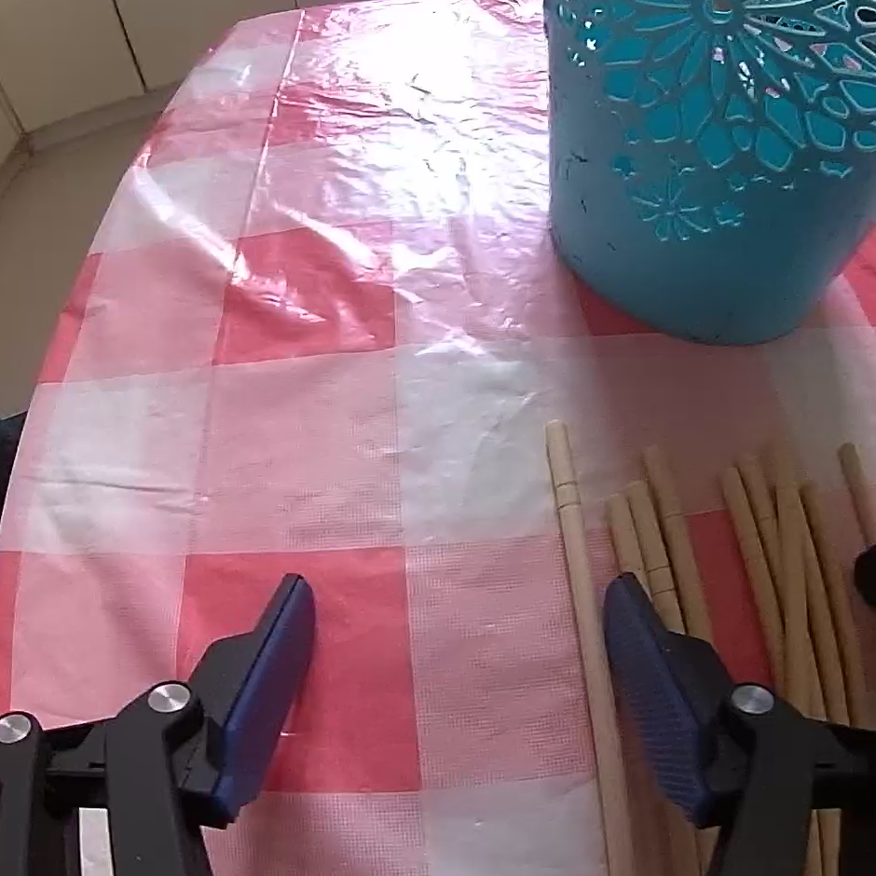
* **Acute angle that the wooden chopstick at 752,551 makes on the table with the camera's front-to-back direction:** 1 deg
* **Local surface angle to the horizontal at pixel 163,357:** 0 deg
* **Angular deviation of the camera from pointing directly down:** 28 deg
